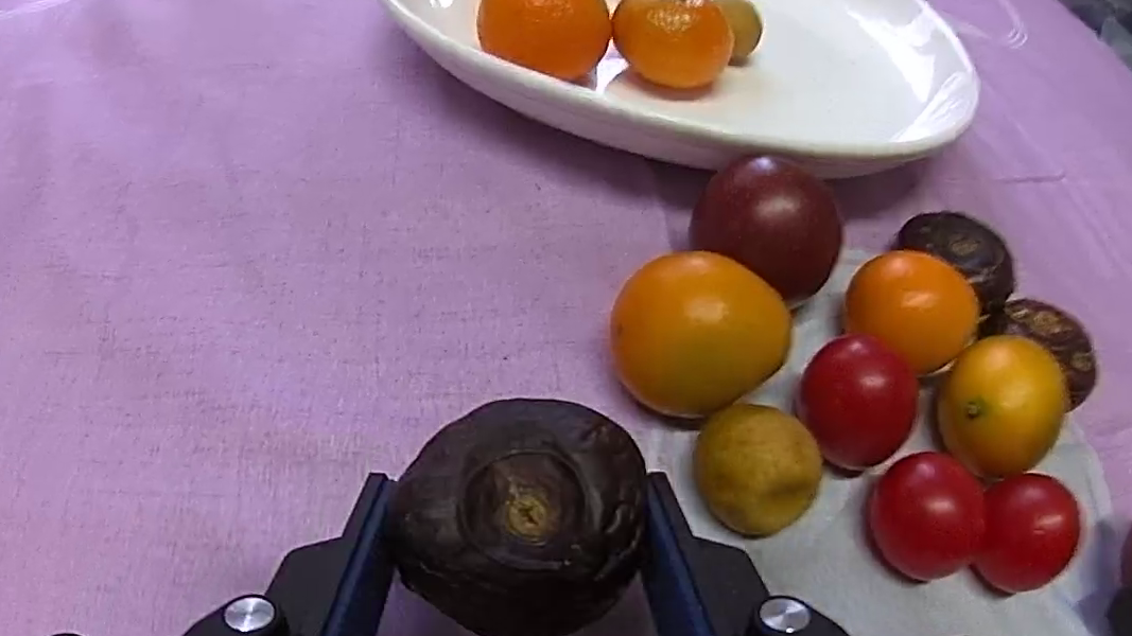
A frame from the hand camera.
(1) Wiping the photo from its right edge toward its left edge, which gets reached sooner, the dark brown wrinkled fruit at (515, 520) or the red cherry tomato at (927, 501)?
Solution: the red cherry tomato
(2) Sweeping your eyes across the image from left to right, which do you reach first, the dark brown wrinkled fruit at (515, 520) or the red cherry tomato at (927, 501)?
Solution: the dark brown wrinkled fruit
